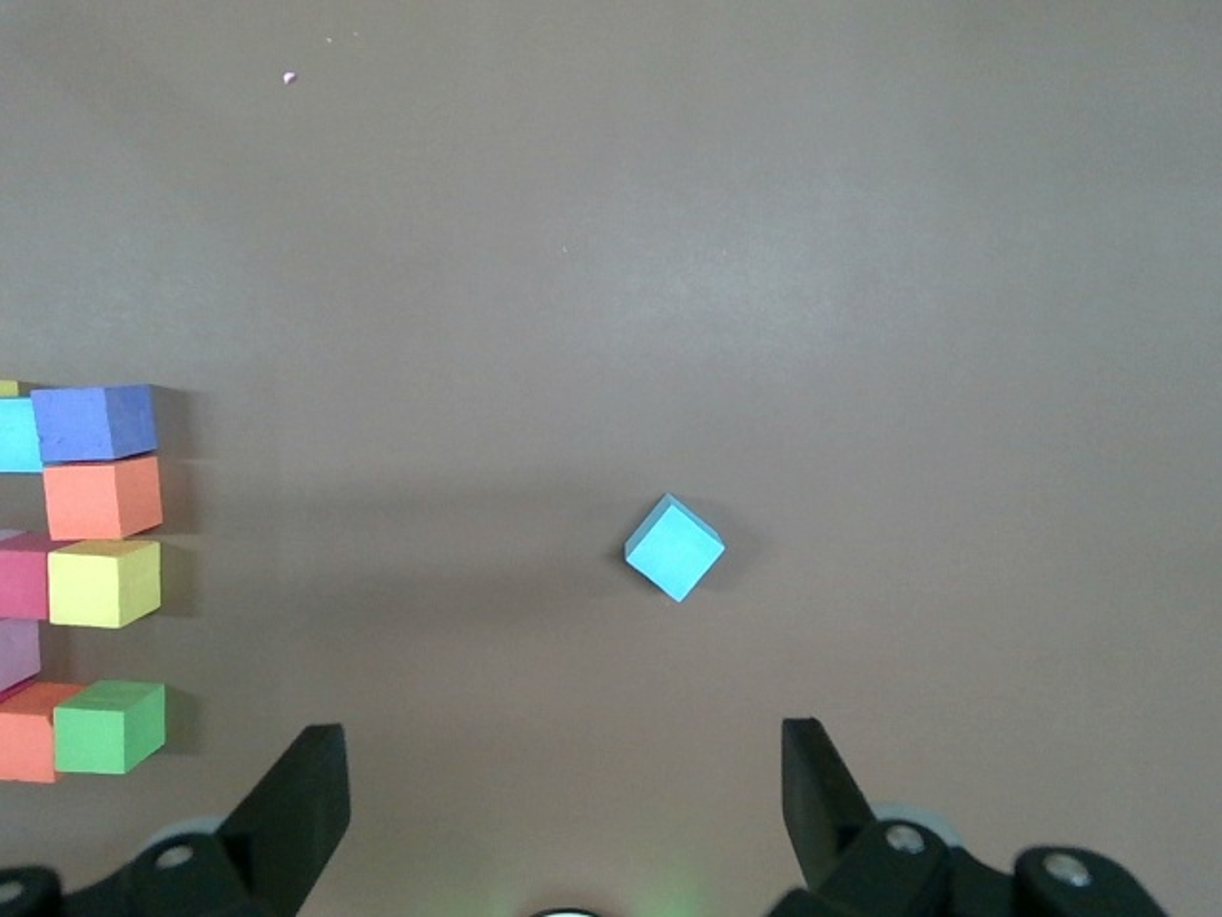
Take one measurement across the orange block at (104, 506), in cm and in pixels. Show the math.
Physical size ~ 6.4 cm
Edge pixels: (99, 462), (108, 538)
Size in pixels = sqrt((108 - 99)**2 + (538 - 462)**2) = 77 px
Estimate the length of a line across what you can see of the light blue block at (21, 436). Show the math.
Physical size ~ 6.2 cm
Edge pixels: (21, 398), (21, 472)
Size in pixels = 472 - 398 = 74 px
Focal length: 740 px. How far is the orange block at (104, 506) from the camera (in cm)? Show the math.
Depth = focal length * physical size / size in pixels = 740 * 6.4 / 77 = 61.5 cm
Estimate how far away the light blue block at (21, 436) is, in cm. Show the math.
Depth = focal length * physical size / size in pixels = 740 * 6.2 / 74 = 62.0 cm
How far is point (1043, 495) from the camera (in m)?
0.662
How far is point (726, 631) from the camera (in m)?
0.680
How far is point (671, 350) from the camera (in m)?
0.647
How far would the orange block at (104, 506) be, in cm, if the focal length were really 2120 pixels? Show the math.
Depth = focal length * physical size / size in pixels = 2120 * 6.4 / 77 = 176.2 cm
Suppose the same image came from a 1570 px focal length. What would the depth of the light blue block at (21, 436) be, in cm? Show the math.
Depth = focal length * physical size / size in pixels = 1570 * 6.2 / 74 = 131.5 cm
